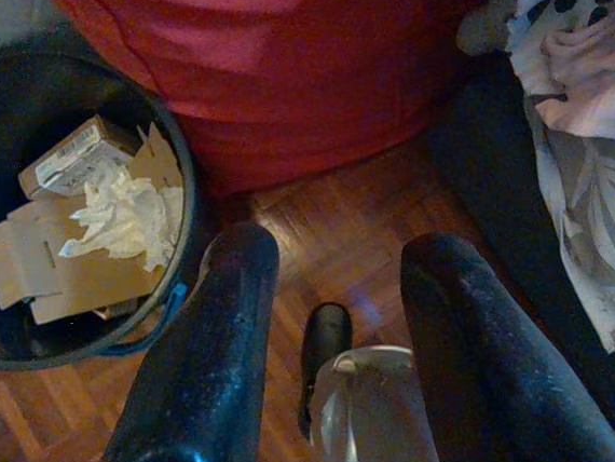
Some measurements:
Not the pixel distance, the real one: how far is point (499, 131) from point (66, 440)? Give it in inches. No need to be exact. 29 in
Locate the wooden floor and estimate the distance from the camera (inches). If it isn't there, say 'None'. (329, 222), 26 in
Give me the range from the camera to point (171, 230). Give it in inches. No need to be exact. 18 in
